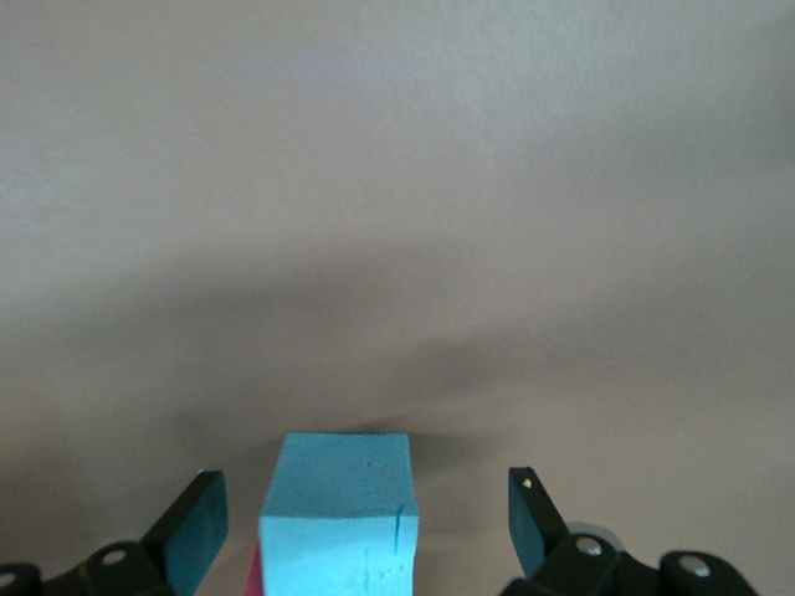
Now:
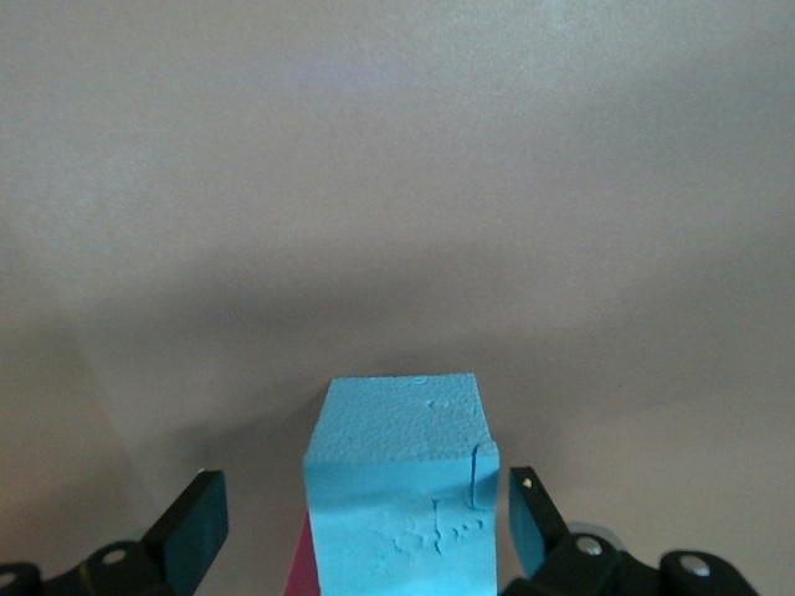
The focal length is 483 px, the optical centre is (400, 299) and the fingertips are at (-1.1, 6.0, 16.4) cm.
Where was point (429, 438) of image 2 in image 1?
[364, 496]
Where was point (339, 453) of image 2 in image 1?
[291, 507]
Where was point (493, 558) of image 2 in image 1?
[410, 593]
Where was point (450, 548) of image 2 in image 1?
[376, 586]
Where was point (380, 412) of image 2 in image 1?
[326, 469]
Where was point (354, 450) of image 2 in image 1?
[303, 504]
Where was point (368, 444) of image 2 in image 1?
[315, 499]
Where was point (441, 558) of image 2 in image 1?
[368, 594]
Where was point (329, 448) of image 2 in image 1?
[283, 502]
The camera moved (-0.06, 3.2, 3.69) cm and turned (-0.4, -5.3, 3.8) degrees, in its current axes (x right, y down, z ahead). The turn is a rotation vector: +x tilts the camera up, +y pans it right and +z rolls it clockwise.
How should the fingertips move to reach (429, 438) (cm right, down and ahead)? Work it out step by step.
Match in image 1: (364, 496)
Lens distortion: small
With the camera's turn undone = (364, 496) rotated by (0.4, 5.3, -3.8) degrees = (422, 492)
Disparity in y = 492 − 438 = 54 px
Pixels from centre = 492 − 299 = 193 px
Depth = (focal length × move down − pixels from centre × move ahead) / disparity = (483 × 3.2 − 193 × 3.69) / 54 = (1545.6 − 712.17) / 54 = 833.43 / 54 = 15.4 cm
Right of the camera = (x − centre x) × depth / focal length = (429 − 400) × 15.4 / 483 = 0.9 cm
Down from the camera = (y − centre y) × depth / focal length = (438 − 299) × 15.4 / 483 = 4.4 cm
From the fingertips = (right, down, depth) − fingertips = (0.9, 4.4, 15.4) − (-1.1, 6.0, 16.4) = (2.0, -1.6, -1.0) cm
Is that point where the fingertips would close? maybe
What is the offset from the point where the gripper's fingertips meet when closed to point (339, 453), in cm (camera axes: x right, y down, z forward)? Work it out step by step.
Match in image 1: (291, 507)
Lens distortion: small
With the camera's turn undone = (291, 507) rotated by (0.4, 5.3, -3.8) degrees = (351, 505)
Disparity in y = 505 − 453 = 52 px
Pixels from centre = 505 − 299 = 206 px
Depth = (focal length × move down − pixels from centre × move ahead) / disparity = (483 × 3.2 − 206 × 3.69) / 52 = (1545.6 − 760.14) / 52 = 785.46 / 52 = 15.1 cm
Right of the camera = (x − centre x) × depth / focal length = (339 − 400) × 15.1 / 483 = -1.9 cm
Down from the camera = (y − centre y) × depth / focal length = (453 − 299) × 15.1 / 483 = 4.8 cm
From the fingertips = (right, down, depth) − fingertips = (-1.9, 4.8, 15.1) − (-1.1, 6.0, 16.4) = (-0.8, -1.2, -1.3) cm
Is that point where the fingertips would close? maybe
